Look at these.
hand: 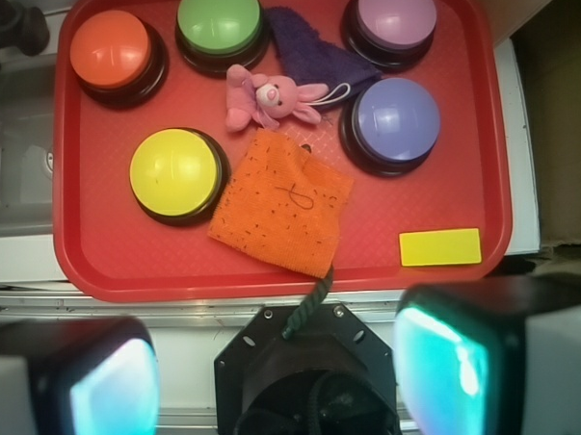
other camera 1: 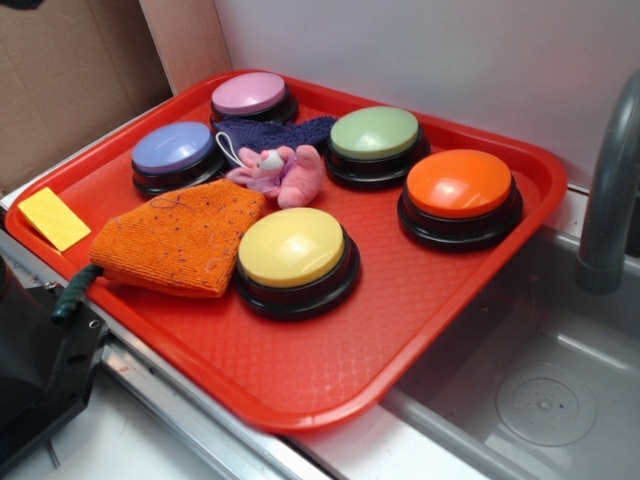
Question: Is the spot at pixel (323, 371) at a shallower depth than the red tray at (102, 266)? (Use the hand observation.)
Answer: yep

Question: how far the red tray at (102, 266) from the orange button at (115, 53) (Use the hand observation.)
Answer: 18.0 cm

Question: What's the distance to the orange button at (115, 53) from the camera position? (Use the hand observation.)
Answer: 24.5 cm

